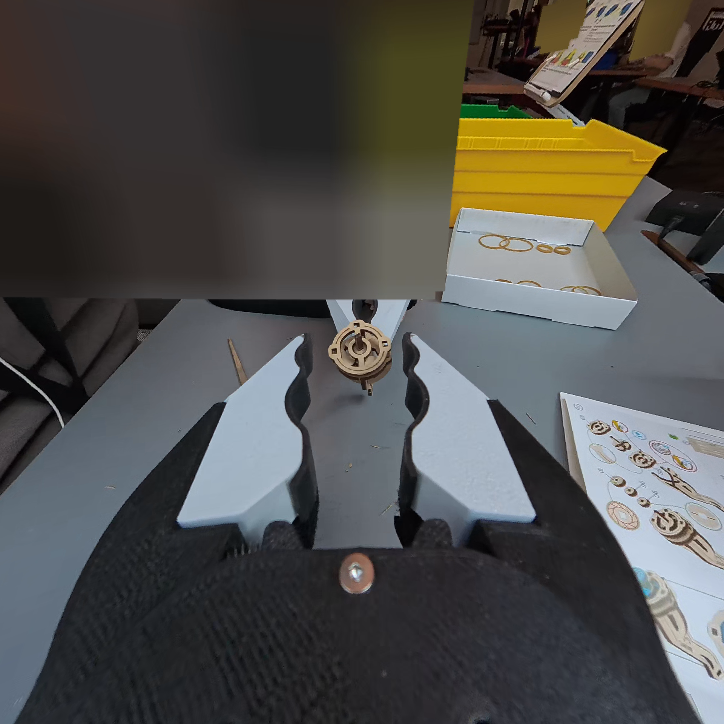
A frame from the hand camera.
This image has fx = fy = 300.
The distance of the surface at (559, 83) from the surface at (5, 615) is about 53.2 in.
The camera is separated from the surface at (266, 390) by 3.8 in.
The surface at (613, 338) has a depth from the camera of 11.3 in.
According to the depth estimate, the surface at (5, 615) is 5.9 in from the camera.
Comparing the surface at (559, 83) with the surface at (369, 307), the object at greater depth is the surface at (559, 83).
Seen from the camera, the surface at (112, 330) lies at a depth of 10.8 in.
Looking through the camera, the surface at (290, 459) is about 2.9 in away.
